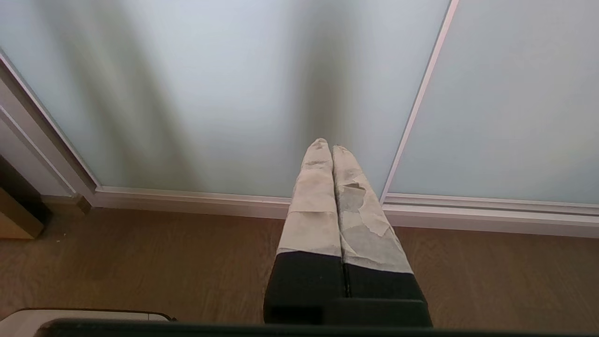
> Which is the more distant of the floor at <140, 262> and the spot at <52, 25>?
Probably the floor at <140, 262>.
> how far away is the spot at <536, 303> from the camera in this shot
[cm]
I'd say 74.1 centimeters.
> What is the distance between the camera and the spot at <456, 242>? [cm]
Looks like 83.8 centimeters.
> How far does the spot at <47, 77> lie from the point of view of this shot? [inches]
Close to 22.7 inches.
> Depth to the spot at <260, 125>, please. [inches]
Maybe 24.9 inches.
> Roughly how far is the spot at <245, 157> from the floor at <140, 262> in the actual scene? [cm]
They're about 39.0 centimeters apart.
